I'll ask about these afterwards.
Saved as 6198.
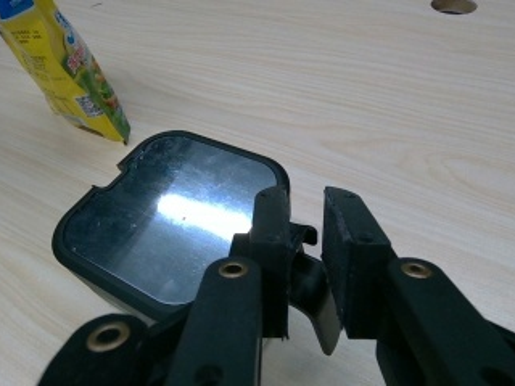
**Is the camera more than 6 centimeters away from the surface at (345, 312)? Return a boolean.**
true

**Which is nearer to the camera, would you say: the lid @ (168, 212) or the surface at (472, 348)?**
the surface at (472, 348)

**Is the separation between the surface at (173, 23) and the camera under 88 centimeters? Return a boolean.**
true

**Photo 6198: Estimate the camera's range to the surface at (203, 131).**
29.1 centimeters

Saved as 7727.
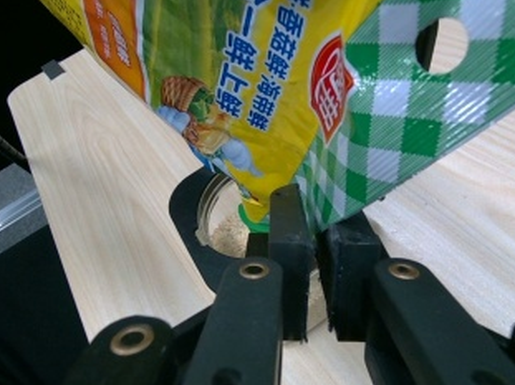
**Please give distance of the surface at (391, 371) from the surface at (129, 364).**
4.7 centimeters

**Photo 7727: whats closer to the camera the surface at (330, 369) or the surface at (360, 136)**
the surface at (360, 136)

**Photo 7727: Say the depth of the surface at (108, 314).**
24.1 centimeters

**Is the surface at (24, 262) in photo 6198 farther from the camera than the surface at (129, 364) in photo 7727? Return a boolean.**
true

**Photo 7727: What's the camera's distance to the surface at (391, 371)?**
6.6 centimeters

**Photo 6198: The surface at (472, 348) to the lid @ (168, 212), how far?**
10.2 centimeters

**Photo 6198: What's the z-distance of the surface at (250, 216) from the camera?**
10.4 centimeters

